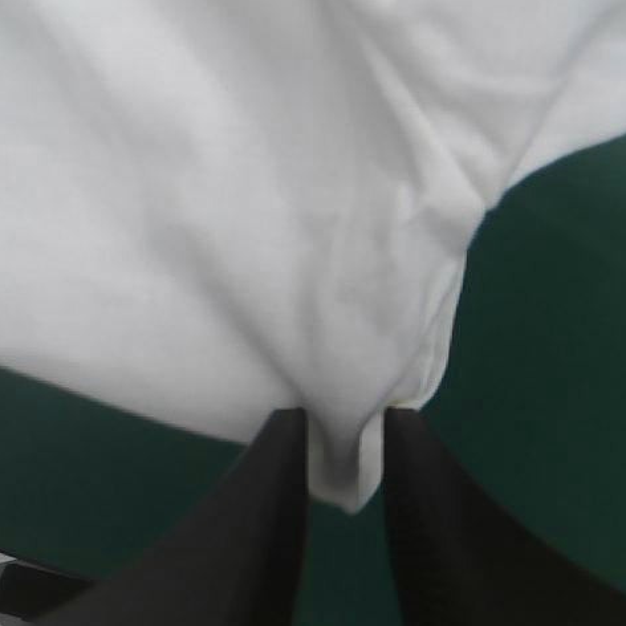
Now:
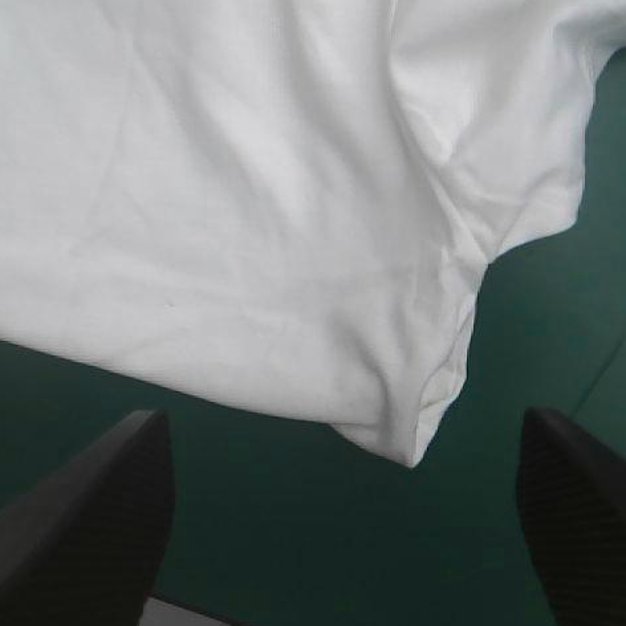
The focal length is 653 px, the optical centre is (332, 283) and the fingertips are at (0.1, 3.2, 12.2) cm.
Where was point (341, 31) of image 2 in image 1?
out of view
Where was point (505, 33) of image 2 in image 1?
out of view
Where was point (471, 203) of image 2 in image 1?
[451, 97]
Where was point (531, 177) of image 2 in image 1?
[574, 29]
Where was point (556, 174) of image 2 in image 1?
[623, 13]
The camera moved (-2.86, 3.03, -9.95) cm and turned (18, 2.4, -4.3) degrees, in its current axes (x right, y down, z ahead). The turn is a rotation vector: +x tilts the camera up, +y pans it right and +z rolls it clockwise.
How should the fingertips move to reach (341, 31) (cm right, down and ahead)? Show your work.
In image 1: out of view, so can't triangulate
Estimated depth ≈ 22.3 cm
Right of the camera = (x − centre x) × depth ÷ focal length = (341 − 332) × 22.3 ÷ 653 = 0.3 cm
Down from the camera = (y − centre y) × depth ÷ focal length = (31 − 283) × 22.3 ÷ 653 = -8.6 cm
Offset = (right, down, depth) − fingertips = (0.3, -8.6, 22.3) − (0.1, 3.2, 12.2) = (0.2, -11.8, 10.1) cm
Between the fingers? no
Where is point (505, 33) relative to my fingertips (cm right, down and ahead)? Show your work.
In image 1: out of view, so can't triangulate
Estimated depth ≈ 20.6 cm
Right of the camera = (x − centre x) × depth ÷ focal length = (505 − 332) × 20.6 ÷ 653 = 5.5 cm
Down from the camera = (y − centre y) × depth ÷ focal length = (33 − 283) × 20.6 ÷ 653 = -7.9 cm
Offset = (right, down, depth) − fingertips = (5.5, -7.9, 20.6) − (0.1, 3.2, 12.2) = (5.4, -11.1, 8.4) cm
Between the fingers? no
